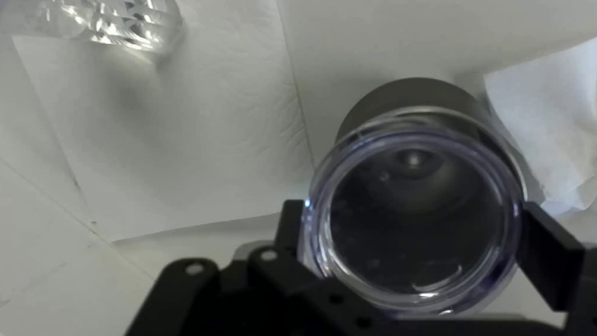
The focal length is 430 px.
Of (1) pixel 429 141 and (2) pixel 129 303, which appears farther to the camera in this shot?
(2) pixel 129 303

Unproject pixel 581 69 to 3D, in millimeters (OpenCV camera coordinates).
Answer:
(156, -54, 229)

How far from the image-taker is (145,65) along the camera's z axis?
294 millimetres

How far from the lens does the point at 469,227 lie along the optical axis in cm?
16.9

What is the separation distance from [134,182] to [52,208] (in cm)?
7.3

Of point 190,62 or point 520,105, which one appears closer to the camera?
point 520,105

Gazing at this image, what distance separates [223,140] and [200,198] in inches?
1.91

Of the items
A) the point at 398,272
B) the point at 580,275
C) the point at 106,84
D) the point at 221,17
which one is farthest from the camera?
the point at 106,84

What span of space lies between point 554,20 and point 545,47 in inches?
0.58

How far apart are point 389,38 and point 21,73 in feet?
0.848

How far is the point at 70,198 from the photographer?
0.343 metres

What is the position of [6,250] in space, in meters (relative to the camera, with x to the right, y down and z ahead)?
(-0.190, 0.054, 0.295)

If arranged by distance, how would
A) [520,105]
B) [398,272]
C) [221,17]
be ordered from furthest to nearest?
1. [221,17]
2. [520,105]
3. [398,272]

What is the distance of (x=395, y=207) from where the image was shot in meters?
0.182

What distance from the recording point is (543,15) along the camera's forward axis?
232 millimetres

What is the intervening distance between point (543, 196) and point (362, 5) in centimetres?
15.6

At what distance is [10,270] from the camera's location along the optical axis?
28.7 cm

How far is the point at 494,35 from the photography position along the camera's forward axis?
0.241 metres

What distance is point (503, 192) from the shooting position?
156 mm

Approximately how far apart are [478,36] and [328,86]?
92mm

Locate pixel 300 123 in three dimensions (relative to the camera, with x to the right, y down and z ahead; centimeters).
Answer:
(0.2, -2.9, 28.1)

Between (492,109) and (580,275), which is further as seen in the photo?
(492,109)

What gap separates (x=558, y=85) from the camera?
23.3 centimetres
